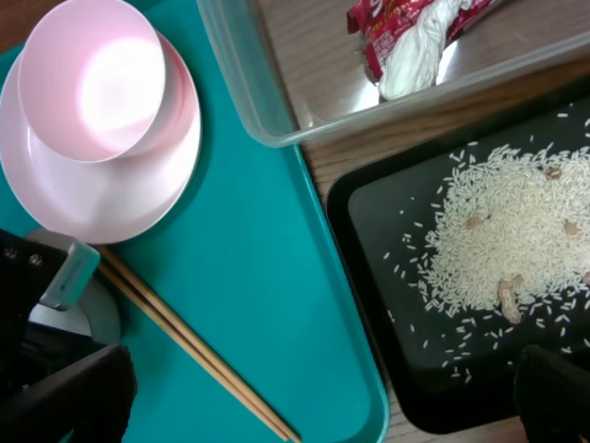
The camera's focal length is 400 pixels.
Operator: how much distance between gripper fingers and the teal tray at (235, 257)
(in mm) Reply in plain English.
Robot: I'd put it at 241 mm.
Operator: What's the approach distance from the fingertips to the small white round cup at (98, 81), in mm? Reply in plain English.
Robot: Approximately 278 mm.
Operator: Tell me how much farther the gripper must advance to line up with the black tray at (448, 405). (in mm) Reply in plain English.
Robot: 137 mm or so.
Operator: gripper has to go right for the small white round cup at (98, 81)?
Robot: No
Operator: I'm aiming for the black tray at (448, 405): left or right from here? Reply in plain English.
Robot: The answer is right.
